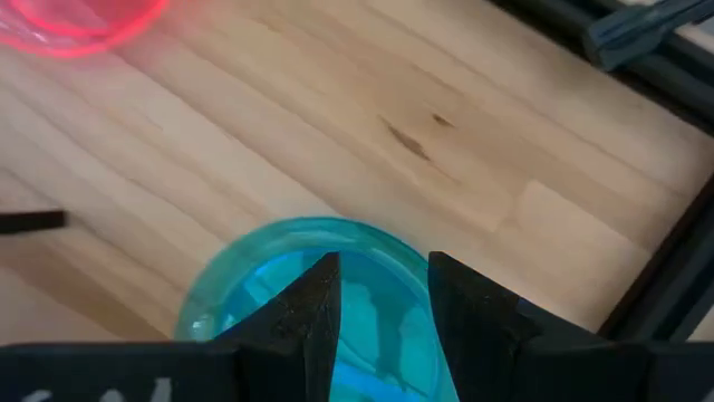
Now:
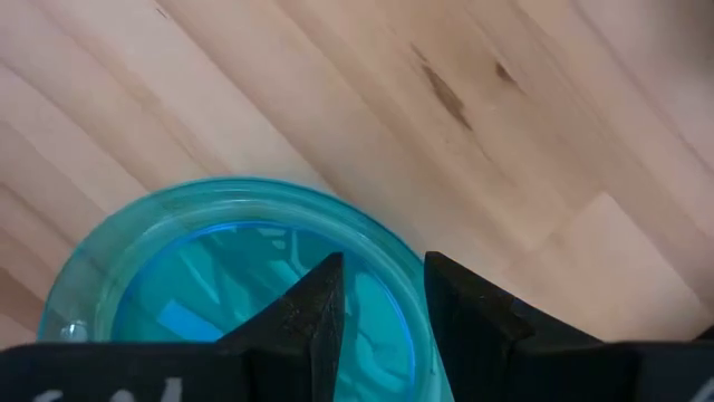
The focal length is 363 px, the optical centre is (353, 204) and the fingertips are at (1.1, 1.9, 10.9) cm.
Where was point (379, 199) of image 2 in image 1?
[381, 216]
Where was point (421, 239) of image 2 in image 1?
[420, 240]
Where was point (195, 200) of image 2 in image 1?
[256, 242]
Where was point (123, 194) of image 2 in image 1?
[210, 249]
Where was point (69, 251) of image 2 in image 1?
[182, 297]
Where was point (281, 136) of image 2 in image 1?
[303, 186]
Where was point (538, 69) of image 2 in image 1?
[463, 112]
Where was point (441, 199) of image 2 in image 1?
[423, 209]
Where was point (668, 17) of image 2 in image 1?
[536, 62]
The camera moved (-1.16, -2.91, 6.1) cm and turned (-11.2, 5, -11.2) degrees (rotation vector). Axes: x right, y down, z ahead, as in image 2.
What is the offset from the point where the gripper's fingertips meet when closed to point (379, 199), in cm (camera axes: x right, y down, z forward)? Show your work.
Same point in image 1: (381, 216)
Lens distortion: small
Without the rotation = (381, 216) rotated by (11.2, -5, 11.2) degrees = (354, 147)
Shift in y = 147 - 199 = -52 px
Pixels from centre = 147 - 204 = -57 px
Depth = (focal length * move down - pixels from centre * move ahead) / shift = (363 * (-2.91) - (-57) * 6.1) / (-52) = (-1056.33 - (-347.7)) / (-52) = -708.63 / (-52) = 13.6 cm
Right of the camera = (x - centre x) * depth / focal length = (379 - 353) * 13.6 / 363 = 1.0 cm
Down from the camera = (y - centre y) * depth / focal length = (199 - 204) * 13.6 / 363 = -0.2 cm
From the fingertips = (right, down, depth) - fingertips = (1.0, -0.2, 13.6) - (1.1, 1.9, 10.9) = (-0.1, -2.1, 2.7) cm
If I closed now, would that point be between the fingertips? no
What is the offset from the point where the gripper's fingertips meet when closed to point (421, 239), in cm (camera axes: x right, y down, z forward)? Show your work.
Same point in image 1: (420, 240)
Lens distortion: small
Without the rotation = (420, 240) rotated by (11.2, -5, 11.2) degrees = (386, 178)
Shift in y = 178 - 239 = -61 px
Pixels from centre = 178 - 204 = -26 px
Depth = (focal length * move down - pixels from centre * move ahead) / shift = (363 * (-2.91) - (-26) * 6.1) / (-61) = (-1056.33 - (-158.6)) / (-61) = -897.73 / (-61) = 14.7 cm
Right of the camera = (x - centre x) * depth / focal length = (421 - 353) * 14.7 / 363 = 2.8 cm
Down from the camera = (y - centre y) * depth / focal length = (239 - 204) * 14.7 / 363 = 1.4 cm
From the fingertips = (right, down, depth) - fingertips = (2.8, 1.4, 14.7) - (1.1, 1.9, 10.9) = (1.7, -0.5, 3.8) cm
If I closed now, would that point be between the fingertips? no
